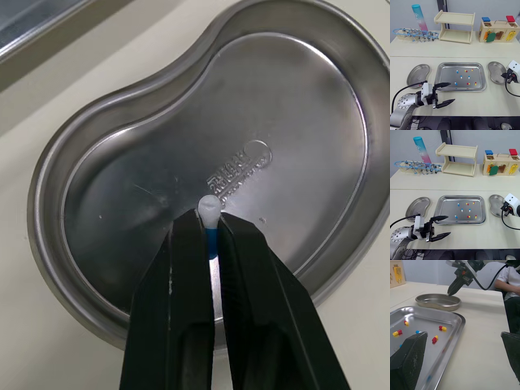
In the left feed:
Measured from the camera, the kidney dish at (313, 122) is 16 centimeters away.
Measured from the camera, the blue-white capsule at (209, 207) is 10 centimeters away.
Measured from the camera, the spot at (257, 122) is 15 centimeters away.
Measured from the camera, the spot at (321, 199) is 15 centimeters away.
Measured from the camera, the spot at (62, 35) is 15 centimeters away.
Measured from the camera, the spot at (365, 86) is 16 centimeters away.
